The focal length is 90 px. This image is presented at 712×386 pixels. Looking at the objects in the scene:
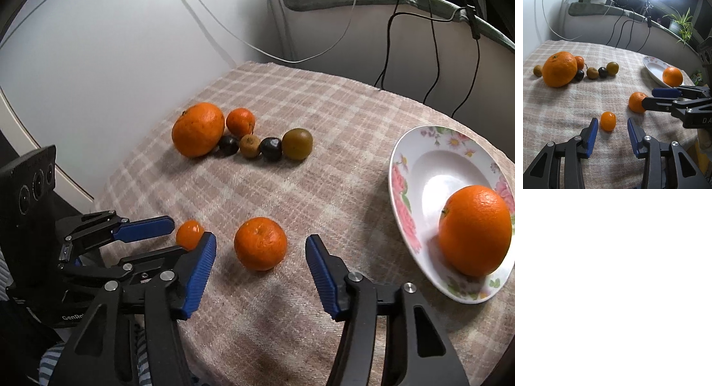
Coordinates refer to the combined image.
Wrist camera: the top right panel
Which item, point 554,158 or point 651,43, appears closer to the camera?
point 554,158

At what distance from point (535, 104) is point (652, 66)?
365 mm

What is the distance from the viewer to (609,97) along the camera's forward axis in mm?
180

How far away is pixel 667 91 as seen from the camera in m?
0.17

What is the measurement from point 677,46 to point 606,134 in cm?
72.7

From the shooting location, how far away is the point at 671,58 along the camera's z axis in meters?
0.60

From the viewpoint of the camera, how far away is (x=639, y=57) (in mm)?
378

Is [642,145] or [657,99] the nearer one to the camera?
[642,145]

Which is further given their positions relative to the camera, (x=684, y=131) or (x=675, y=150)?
(x=684, y=131)

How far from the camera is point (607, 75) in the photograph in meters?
0.23

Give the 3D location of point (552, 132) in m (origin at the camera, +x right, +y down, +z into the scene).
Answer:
(-0.092, 0.054, 0.102)

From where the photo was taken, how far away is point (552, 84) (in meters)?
0.14

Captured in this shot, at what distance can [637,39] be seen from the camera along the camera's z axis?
0.49 m

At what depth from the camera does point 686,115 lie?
0.235ft

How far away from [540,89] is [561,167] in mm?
145

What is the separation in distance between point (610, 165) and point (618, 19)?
57.1 centimetres

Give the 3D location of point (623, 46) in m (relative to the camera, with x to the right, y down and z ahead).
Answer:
(0.039, -0.289, 0.517)
